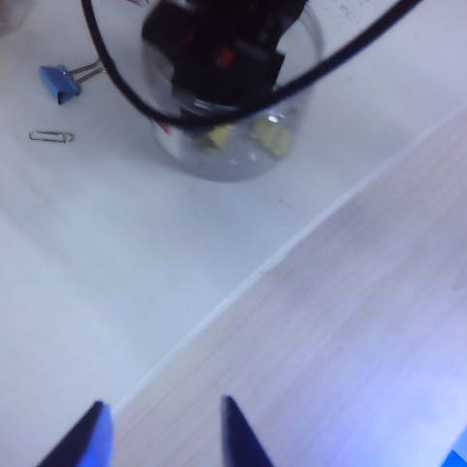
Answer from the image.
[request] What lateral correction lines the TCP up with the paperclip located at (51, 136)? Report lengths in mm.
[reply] 95 mm to the left
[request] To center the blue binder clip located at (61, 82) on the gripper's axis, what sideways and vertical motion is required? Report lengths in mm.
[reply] 91 mm to the left; 26 mm up
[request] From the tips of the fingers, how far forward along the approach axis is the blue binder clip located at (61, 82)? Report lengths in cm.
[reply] around 23.9 cm
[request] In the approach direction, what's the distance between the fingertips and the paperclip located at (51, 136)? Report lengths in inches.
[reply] around 8.4 in
